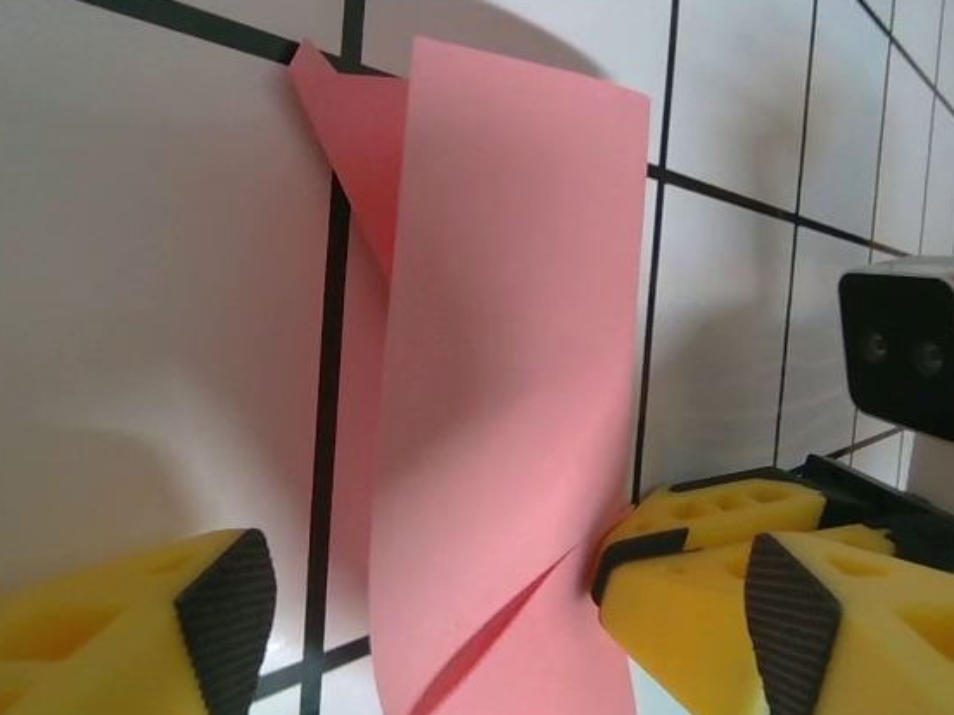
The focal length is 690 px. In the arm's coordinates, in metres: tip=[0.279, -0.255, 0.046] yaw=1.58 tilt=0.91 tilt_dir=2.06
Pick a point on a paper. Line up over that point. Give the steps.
Paper: at (462, 653)
Where the gripper would land: (348, 497)
Error right in the picture ≈ 0.025 m
Error up in the picture ≈ -0.039 m
Picture right, in the arm's axes = (cos(yaw), sin(yaw)) = (cos(1.58), sin(1.58)) = (-0.009, 1.000)
Picture up, in the arm's axes = (-sin(yaw), cos(yaw)) = (-1.000, -0.009)
Move = error right · picture right + error up · picture up = 0.025 · (-0.009, 1.000) + (-0.039) · (-1.000, -0.009) = (0.039, 0.025) m
Target = tip + move = (0.279, -0.255) + (0.039, 0.025) = (0.318, -0.230) m
Length of the move = √(0.039² + 0.025²) = 0.046 m
Lined up to begin with (within 0.02 m)? 0.046 ≥ 0.02, so no
